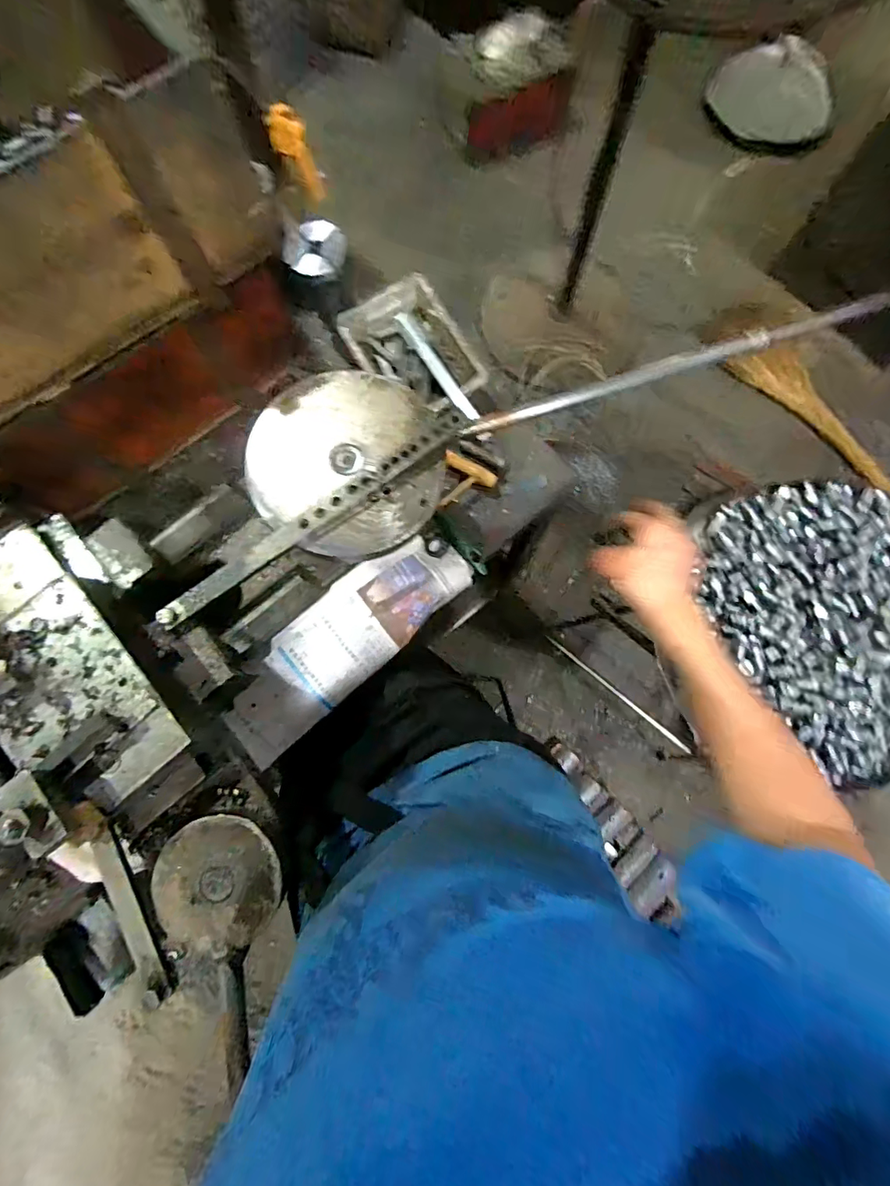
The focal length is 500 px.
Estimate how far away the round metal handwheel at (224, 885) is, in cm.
38.7
